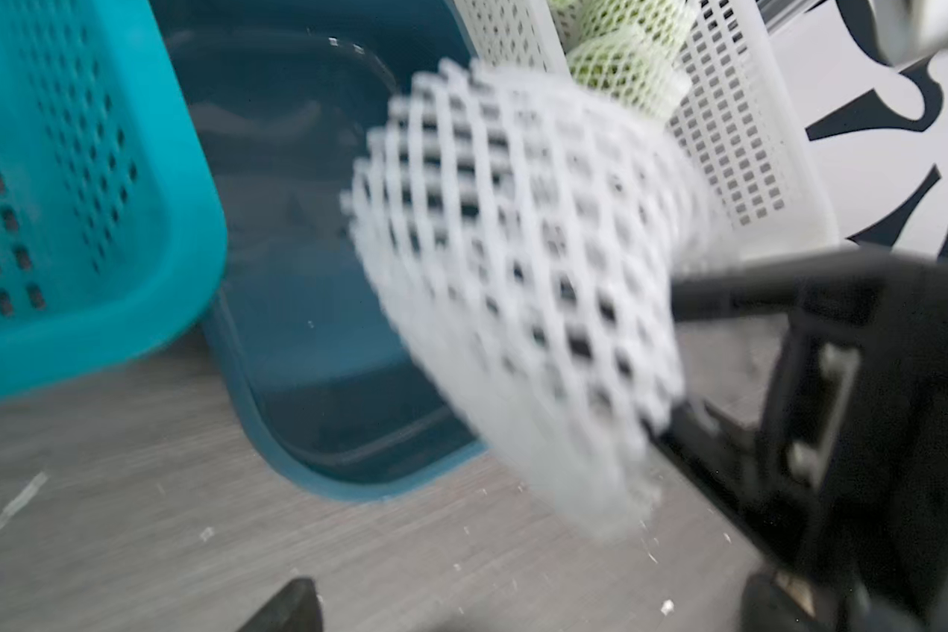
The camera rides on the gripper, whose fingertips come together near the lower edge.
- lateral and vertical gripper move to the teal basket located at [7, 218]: Left: 20.1 cm, up: 3.4 cm
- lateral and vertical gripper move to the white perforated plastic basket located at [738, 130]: Right: 18.5 cm, up: 3.4 cm
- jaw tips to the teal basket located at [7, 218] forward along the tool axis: 13.0 cm
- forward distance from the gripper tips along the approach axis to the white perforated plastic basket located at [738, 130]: 38.3 cm
